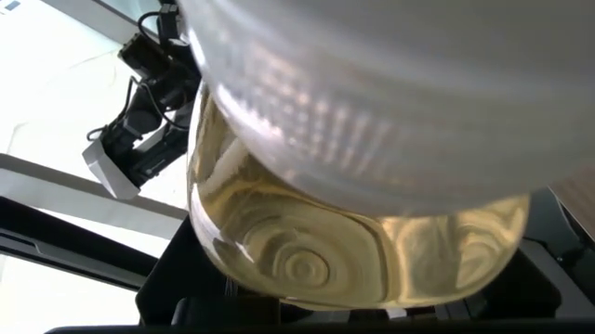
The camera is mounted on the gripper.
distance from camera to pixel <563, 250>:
86 centimeters
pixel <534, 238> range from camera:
93 centimeters
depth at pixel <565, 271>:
83 centimeters
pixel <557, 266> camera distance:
84 centimeters
